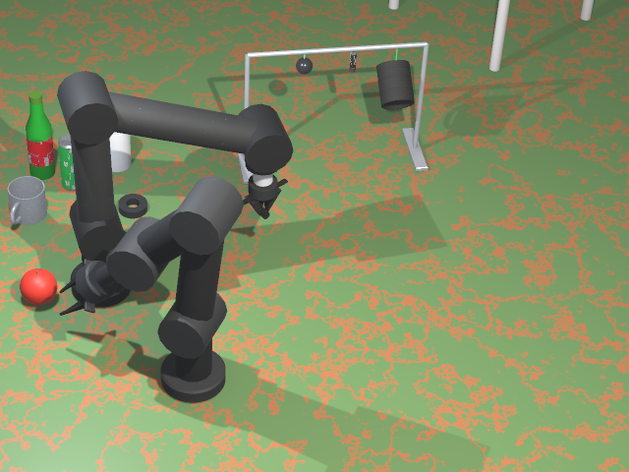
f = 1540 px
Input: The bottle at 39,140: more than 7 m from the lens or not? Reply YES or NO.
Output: NO.
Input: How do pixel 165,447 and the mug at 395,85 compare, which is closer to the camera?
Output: Pixel 165,447.
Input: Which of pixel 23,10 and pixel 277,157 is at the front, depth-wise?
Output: Pixel 277,157.
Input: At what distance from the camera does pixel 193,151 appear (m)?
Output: Approx. 3.79 m.
